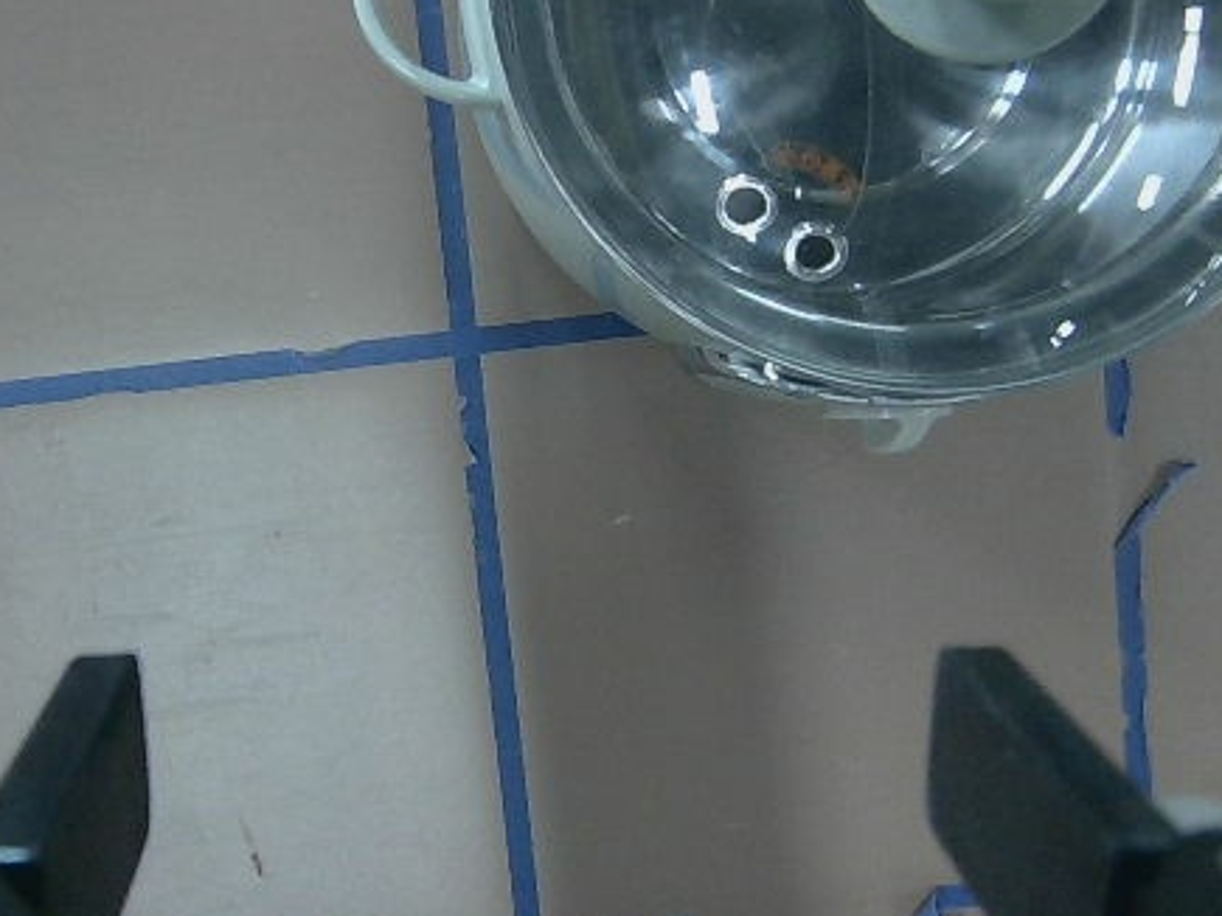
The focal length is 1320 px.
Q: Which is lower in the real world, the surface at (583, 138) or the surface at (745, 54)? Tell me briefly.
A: The surface at (745, 54) is lower.
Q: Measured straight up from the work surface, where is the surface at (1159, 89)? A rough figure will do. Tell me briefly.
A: Its height is 9 cm.
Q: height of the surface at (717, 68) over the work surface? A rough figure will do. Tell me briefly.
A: It's 8 cm up.
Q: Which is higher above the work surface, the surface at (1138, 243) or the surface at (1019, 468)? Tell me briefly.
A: It's the surface at (1138, 243).
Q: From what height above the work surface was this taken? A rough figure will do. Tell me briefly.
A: It's 49 cm up.
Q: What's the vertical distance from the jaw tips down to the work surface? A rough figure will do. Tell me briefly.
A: The tips are 33 cm up.
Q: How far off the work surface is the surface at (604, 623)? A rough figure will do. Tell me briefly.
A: It's 0 cm up.
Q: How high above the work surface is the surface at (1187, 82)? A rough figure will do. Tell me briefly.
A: Its height is 10 cm.
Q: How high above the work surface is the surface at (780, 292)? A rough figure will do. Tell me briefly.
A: Its height is 13 cm.
